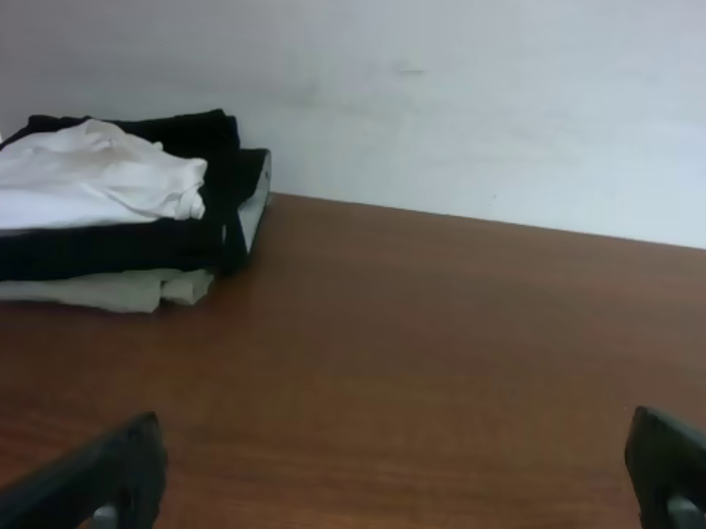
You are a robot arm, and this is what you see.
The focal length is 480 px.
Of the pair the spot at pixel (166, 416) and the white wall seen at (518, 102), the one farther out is the white wall seen at (518, 102).
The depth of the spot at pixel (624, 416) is 0.329 m.
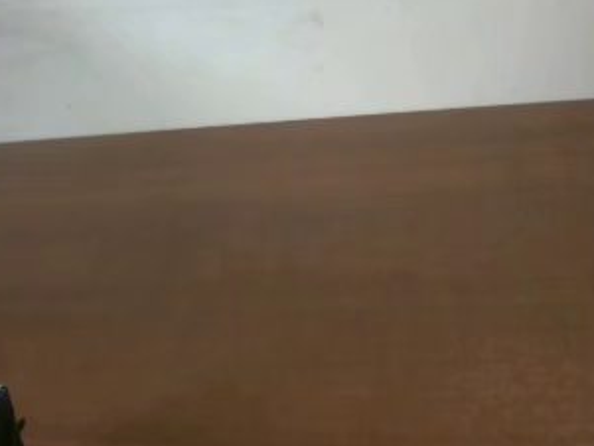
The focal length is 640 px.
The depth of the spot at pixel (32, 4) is 0.605 m.
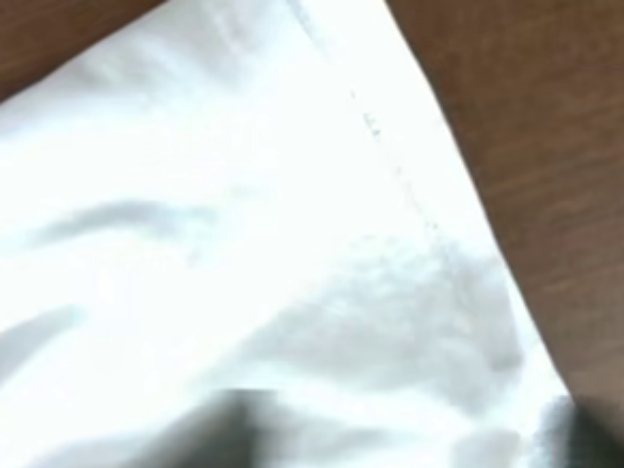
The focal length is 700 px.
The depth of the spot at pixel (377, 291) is 0.195 m.
